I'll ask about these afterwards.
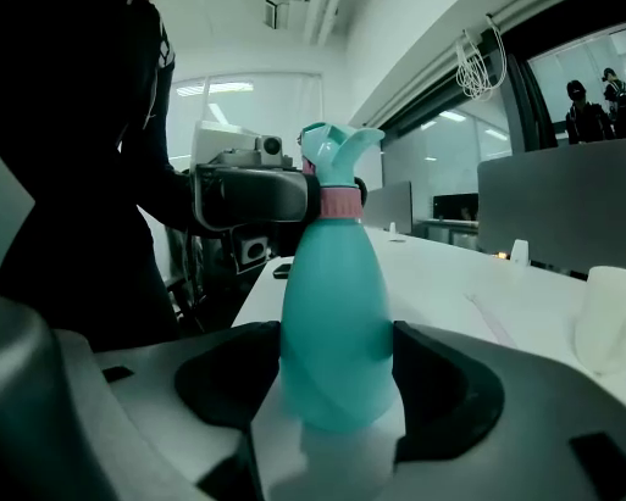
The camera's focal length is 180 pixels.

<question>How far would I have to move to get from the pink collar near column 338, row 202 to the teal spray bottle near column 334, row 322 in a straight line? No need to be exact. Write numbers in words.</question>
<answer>Five centimetres.</answer>
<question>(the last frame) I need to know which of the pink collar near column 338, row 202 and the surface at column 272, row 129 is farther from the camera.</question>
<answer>The surface at column 272, row 129.</answer>
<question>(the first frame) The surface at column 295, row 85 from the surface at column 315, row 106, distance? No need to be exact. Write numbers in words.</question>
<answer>Thirty-one centimetres.</answer>
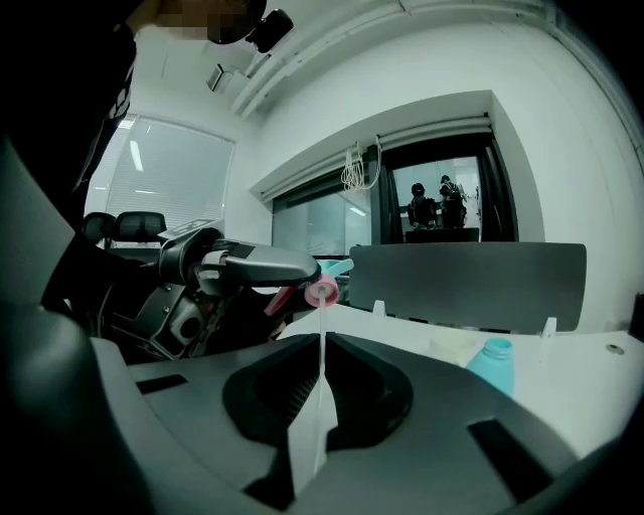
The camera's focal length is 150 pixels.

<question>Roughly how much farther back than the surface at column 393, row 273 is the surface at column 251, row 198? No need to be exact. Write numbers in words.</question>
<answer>One hundred sixteen centimetres.</answer>
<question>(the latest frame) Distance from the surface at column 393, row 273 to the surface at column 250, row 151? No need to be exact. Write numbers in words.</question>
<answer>Two hundred six centimetres.</answer>
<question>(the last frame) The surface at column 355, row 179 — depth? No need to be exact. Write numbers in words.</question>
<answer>Ninety centimetres.</answer>
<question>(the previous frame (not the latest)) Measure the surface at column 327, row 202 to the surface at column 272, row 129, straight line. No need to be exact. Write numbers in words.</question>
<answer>One hundred ninety centimetres.</answer>
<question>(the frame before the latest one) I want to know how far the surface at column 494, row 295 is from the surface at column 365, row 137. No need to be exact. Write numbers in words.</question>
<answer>Thirty centimetres.</answer>
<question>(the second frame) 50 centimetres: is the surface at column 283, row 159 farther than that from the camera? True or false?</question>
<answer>True.</answer>
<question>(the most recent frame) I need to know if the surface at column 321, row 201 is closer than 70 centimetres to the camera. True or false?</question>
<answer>False.</answer>
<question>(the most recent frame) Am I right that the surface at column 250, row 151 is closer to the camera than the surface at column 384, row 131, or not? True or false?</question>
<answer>False.</answer>
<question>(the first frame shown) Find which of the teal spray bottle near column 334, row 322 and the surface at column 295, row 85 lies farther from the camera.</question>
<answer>The surface at column 295, row 85.</answer>
